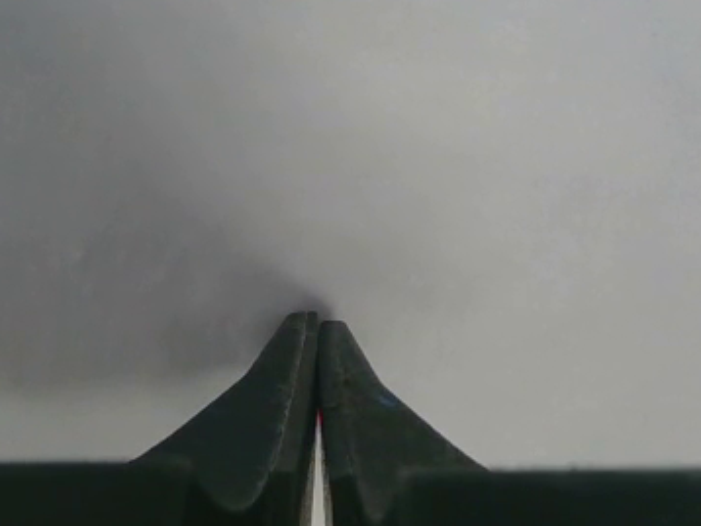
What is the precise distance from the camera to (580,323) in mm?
166

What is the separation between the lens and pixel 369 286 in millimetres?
148

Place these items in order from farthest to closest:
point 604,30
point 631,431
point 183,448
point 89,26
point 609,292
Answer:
point 631,431, point 609,292, point 604,30, point 89,26, point 183,448

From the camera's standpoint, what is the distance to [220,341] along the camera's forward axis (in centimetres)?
14.6

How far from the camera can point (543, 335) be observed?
0.541ft

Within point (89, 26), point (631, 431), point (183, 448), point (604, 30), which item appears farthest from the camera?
point (631, 431)

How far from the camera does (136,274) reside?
0.443 ft

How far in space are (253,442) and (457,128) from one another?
0.241 feet

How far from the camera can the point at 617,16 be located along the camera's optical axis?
0.134 m

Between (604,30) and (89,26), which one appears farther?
(604,30)

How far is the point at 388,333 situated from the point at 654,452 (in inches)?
3.31

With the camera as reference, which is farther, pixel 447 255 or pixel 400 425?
pixel 447 255

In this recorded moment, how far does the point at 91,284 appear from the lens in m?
0.134

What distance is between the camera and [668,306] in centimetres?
17.0

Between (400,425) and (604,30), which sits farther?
(604,30)

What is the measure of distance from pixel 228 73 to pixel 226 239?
3.0cm

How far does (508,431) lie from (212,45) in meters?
0.108

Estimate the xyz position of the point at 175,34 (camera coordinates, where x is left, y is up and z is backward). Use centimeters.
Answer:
(2.7, 3.6, -11.7)

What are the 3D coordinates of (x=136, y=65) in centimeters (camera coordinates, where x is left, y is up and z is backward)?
(3.3, 3.1, -11.8)

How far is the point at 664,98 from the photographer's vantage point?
0.474 ft

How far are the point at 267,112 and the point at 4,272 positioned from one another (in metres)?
0.053

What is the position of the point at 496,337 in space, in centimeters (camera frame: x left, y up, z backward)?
(-3.0, -1.5, -16.2)
